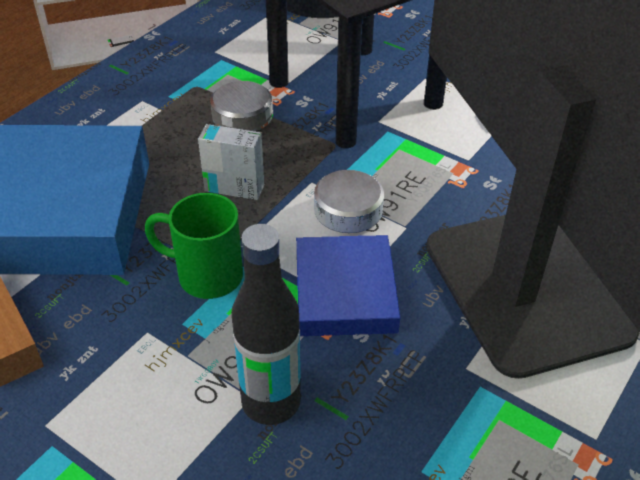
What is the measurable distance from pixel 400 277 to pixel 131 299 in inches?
12.00

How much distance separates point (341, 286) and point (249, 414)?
0.580 ft

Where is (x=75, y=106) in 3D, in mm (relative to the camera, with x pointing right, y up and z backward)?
(-349, 190, -1161)

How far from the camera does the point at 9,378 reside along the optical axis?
0.826 m

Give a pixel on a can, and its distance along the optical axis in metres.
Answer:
(348,201), 0.972 metres

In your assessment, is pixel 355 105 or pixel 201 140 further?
pixel 355 105

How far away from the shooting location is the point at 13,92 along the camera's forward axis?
105.21 inches

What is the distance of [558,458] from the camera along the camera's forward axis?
2.537 ft

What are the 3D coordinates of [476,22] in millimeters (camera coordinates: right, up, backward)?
(171, 238, -890)

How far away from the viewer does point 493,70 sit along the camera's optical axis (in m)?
0.876

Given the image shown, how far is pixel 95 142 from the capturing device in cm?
100.1

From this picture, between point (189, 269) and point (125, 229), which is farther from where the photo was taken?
point (125, 229)

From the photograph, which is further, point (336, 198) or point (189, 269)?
point (336, 198)

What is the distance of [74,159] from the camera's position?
0.978 m

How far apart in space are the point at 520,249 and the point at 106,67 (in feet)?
2.324

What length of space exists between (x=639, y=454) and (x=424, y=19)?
805 mm

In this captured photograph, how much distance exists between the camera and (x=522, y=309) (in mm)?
889

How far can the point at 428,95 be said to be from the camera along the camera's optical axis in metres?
1.148
